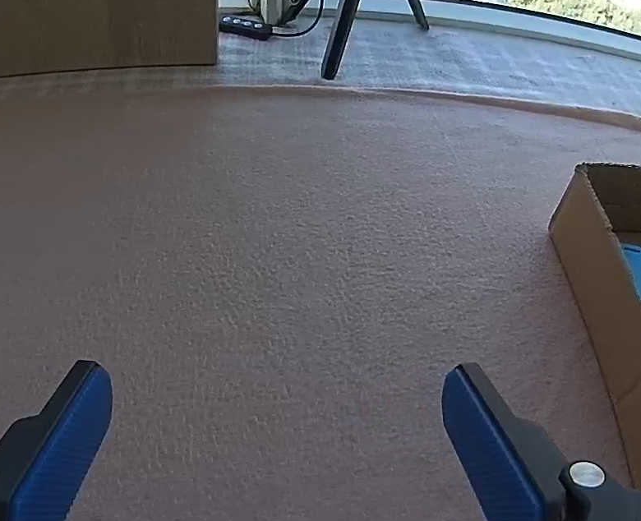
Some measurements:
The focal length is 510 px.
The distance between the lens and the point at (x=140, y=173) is 370mm.
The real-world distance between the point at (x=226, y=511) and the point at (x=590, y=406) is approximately 220mm.
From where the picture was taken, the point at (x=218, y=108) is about 430mm away.
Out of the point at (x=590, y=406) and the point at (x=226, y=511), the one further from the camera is the point at (x=590, y=406).
